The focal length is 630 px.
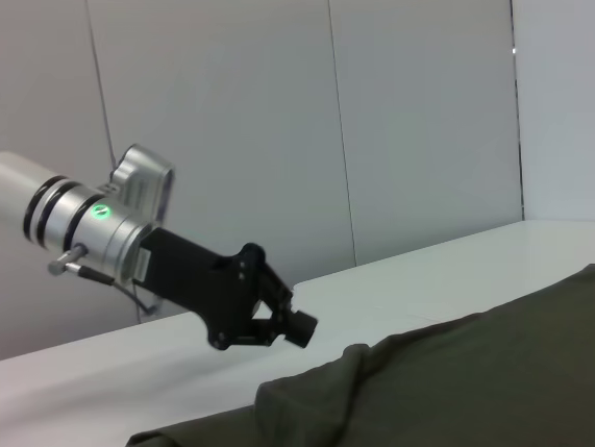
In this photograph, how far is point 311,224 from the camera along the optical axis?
1114mm

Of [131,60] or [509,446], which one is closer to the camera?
[509,446]

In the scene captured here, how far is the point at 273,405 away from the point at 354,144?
0.709 metres

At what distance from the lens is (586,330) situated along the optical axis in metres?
0.602

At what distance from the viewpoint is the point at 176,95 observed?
3.255 feet

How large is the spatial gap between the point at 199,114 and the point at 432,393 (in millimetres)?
653

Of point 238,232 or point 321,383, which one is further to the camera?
point 238,232

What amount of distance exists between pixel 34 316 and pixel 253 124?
1.458ft

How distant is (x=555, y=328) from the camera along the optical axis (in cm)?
61.9

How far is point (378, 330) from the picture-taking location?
705 millimetres

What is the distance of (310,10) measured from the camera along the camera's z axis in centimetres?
108.5

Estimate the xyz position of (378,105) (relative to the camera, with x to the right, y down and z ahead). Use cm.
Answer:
(14.9, -21.6, 115.9)

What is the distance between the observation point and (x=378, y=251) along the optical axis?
118.4cm

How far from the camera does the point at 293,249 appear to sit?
110.1 centimetres

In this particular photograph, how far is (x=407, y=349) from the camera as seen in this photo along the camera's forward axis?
60.6cm

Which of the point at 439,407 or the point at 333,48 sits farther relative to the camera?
the point at 333,48

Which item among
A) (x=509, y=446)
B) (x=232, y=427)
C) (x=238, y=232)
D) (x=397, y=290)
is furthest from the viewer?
(x=238, y=232)

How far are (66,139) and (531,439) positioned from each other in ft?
2.463

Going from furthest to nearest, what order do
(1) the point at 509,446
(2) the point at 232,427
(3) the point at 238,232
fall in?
(3) the point at 238,232 → (2) the point at 232,427 → (1) the point at 509,446

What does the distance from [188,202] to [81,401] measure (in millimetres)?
448

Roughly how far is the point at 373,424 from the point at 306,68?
758 millimetres

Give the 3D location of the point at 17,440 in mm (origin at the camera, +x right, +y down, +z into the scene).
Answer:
(-236, 183, 541)

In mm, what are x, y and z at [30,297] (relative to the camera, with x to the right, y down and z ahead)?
(-375, 104, 905)
